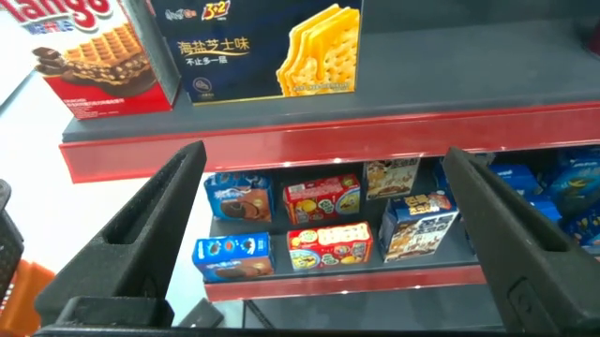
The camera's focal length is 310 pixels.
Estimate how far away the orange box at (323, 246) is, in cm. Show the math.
True size ≈ 13.9 cm
Edges: (290, 251), (372, 241)
Size in pixels = √((372 - 290)² + (251 - 241)²) = 83 px
Distance from the camera = focal length · true size / size in pixels = 310 · 13.9 / 83 = 51.9 cm
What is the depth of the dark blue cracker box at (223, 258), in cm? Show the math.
True size ≈ 13.0 cm
Edges: (193, 262), (270, 254)
Size in pixels = √((270 - 193)² + (262 - 254)²) = 77 px
Distance from the camera = focal length · true size / size in pixels = 310 · 13.0 / 77 = 52.3 cm
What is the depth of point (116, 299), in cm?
6.5
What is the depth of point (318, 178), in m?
0.592
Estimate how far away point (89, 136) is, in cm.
28.0
